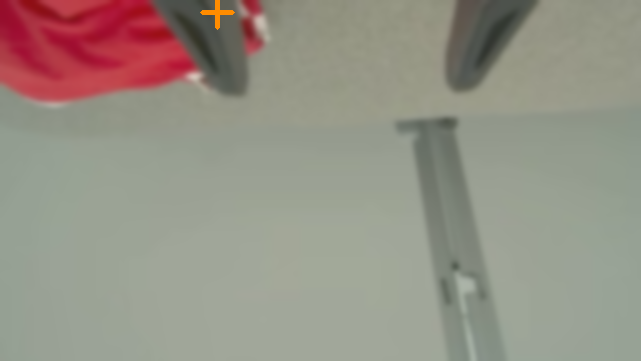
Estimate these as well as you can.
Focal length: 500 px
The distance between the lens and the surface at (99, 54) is 0.243 m.
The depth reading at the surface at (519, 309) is 0.713 m.
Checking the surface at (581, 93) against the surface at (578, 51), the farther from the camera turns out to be the surface at (581, 93).
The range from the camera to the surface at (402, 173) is 0.796 m.
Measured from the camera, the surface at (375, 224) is 0.765 m away.
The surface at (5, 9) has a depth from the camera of 0.239 m.
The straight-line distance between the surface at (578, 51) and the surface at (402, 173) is 0.432 m.
